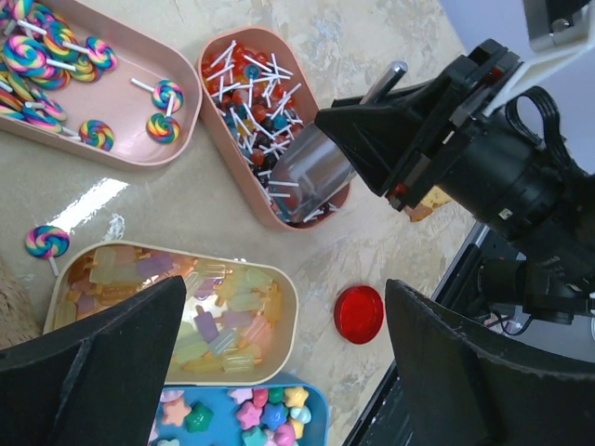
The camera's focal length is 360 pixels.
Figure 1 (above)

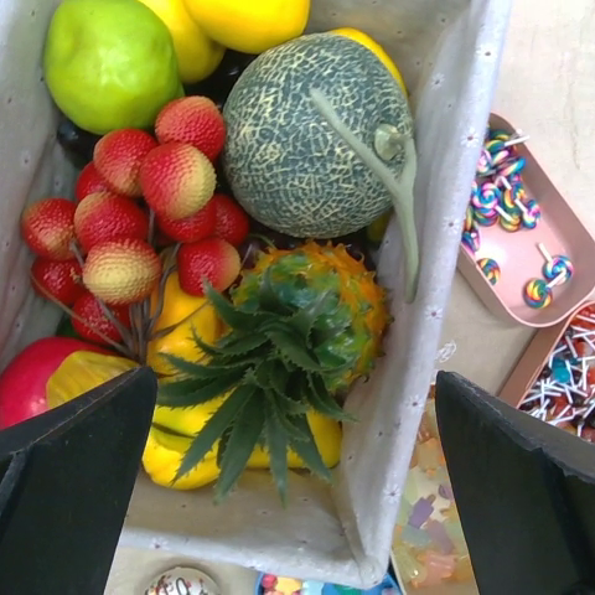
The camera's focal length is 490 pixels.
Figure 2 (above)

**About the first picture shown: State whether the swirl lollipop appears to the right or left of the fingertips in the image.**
Left.

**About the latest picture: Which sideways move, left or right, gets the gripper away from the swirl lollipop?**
Left.

